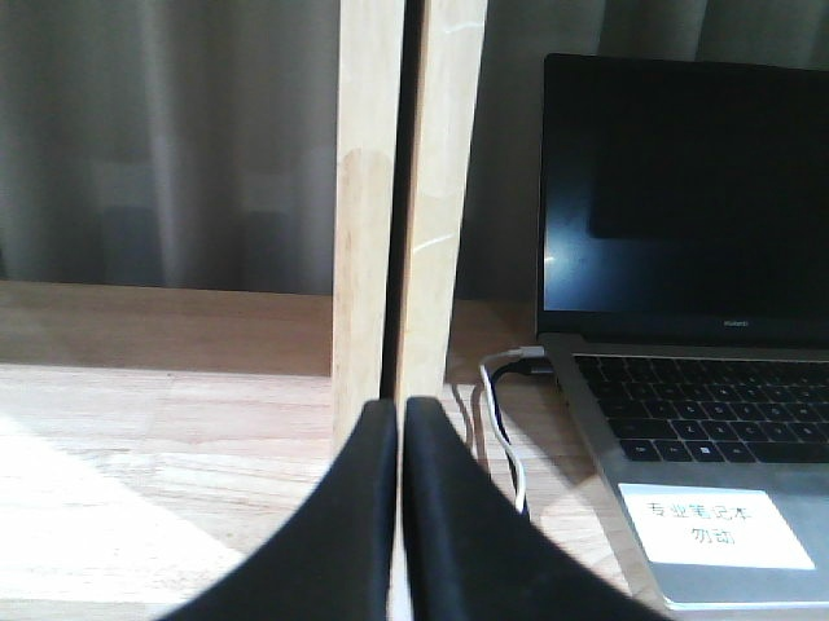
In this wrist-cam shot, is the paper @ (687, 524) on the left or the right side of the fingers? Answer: right
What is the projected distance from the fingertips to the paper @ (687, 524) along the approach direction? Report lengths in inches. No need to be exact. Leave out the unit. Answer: 6
